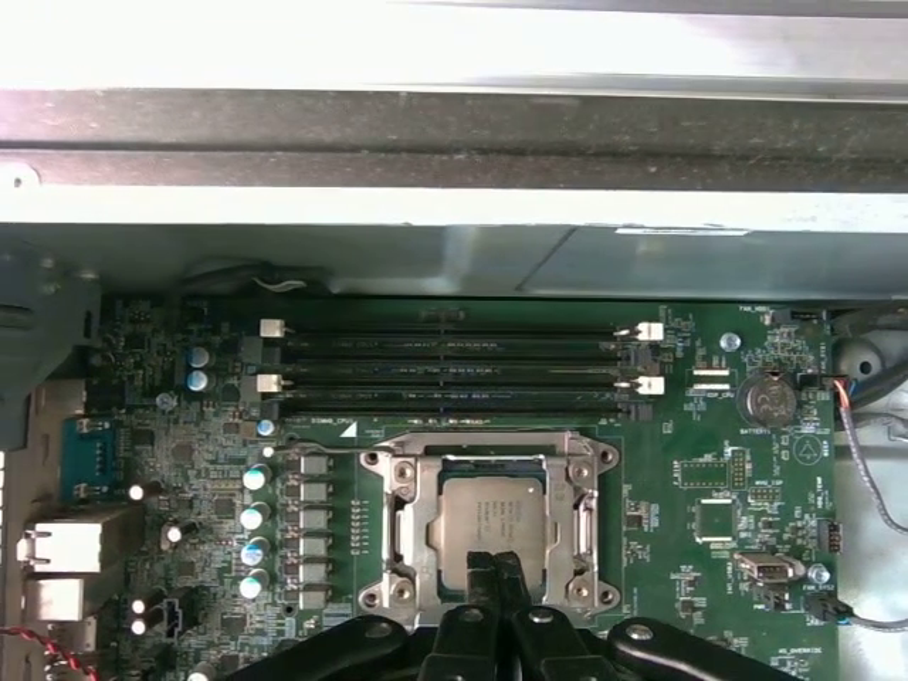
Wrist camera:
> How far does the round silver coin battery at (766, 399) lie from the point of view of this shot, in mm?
225mm
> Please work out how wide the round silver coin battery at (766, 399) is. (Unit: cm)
2.3cm
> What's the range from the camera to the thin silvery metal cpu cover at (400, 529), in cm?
21.8cm
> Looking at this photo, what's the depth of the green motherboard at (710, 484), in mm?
228mm
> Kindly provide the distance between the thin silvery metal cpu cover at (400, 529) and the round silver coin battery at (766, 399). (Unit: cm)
15.5cm
